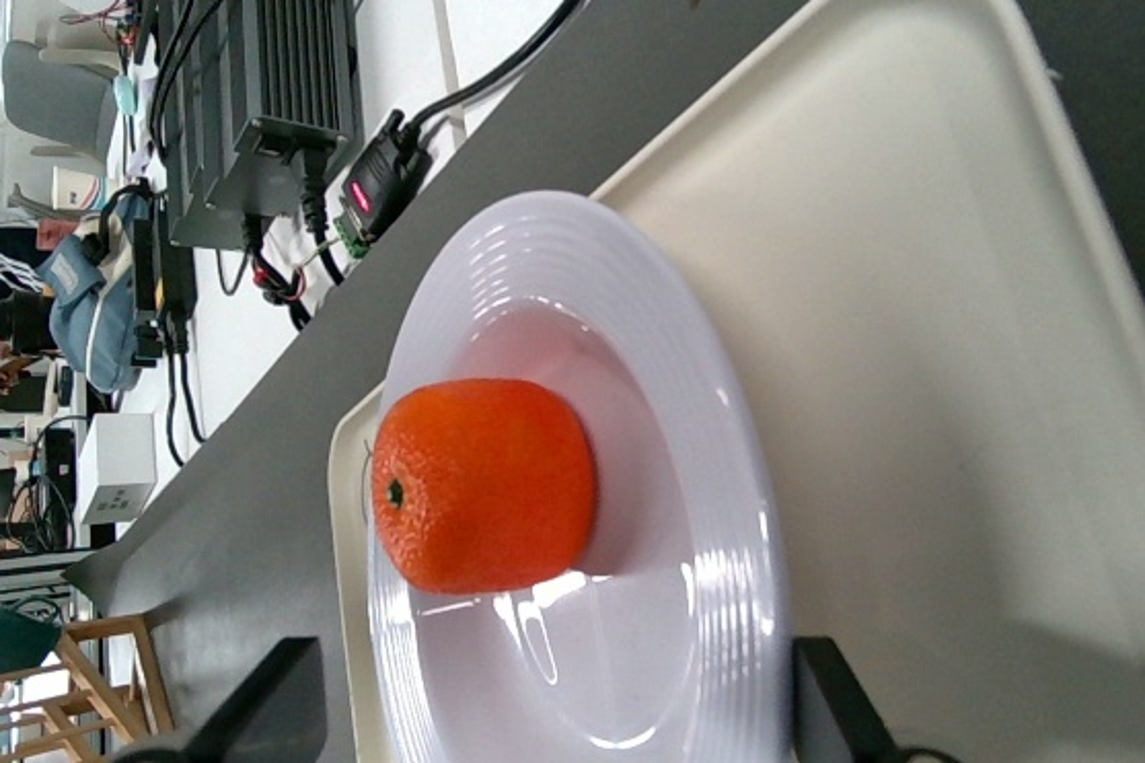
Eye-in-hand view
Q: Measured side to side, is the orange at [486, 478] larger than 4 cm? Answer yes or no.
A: yes
